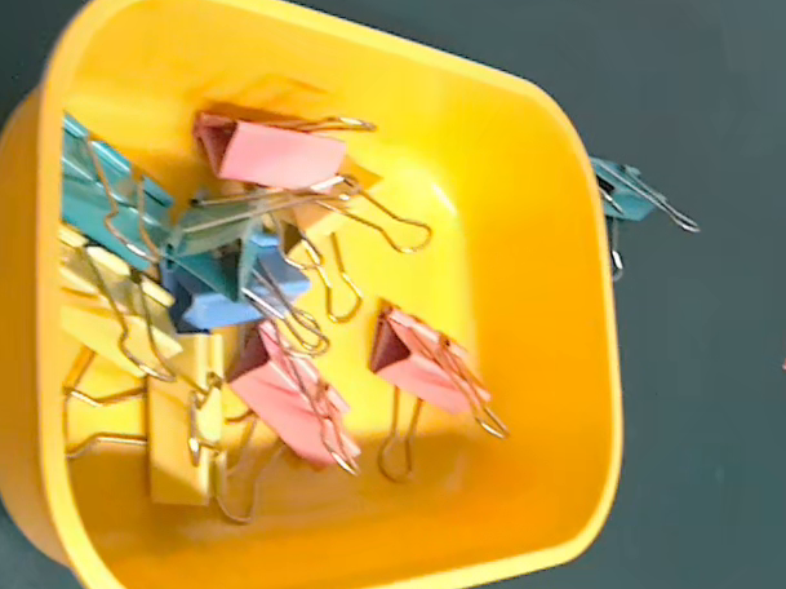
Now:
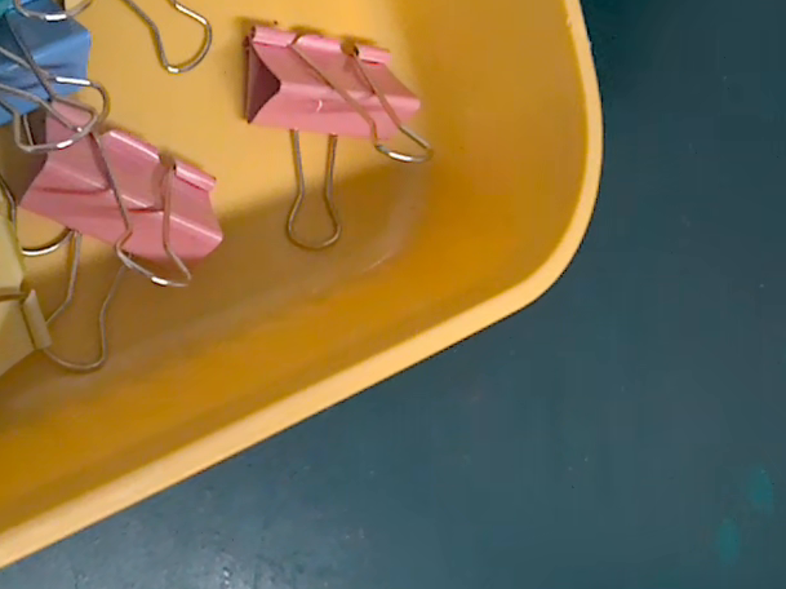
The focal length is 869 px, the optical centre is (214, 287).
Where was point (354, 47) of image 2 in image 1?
[446, 341]
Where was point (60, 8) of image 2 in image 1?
[287, 257]
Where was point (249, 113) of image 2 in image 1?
[375, 366]
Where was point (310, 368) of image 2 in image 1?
[428, 560]
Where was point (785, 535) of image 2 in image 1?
out of view
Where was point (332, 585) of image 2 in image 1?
out of view
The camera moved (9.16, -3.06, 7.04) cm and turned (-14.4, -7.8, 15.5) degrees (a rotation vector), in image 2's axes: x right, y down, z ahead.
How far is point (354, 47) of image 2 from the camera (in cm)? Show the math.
Match in image 1: (446, 341)
Lens distortion: small, but non-square pixels can throw off triangulation
Depth ≈ 26.9 cm
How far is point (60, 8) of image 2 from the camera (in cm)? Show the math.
Match in image 1: (287, 257)
Lens distortion: small, but non-square pixels can throw off triangulation
Depth ≈ 22.0 cm
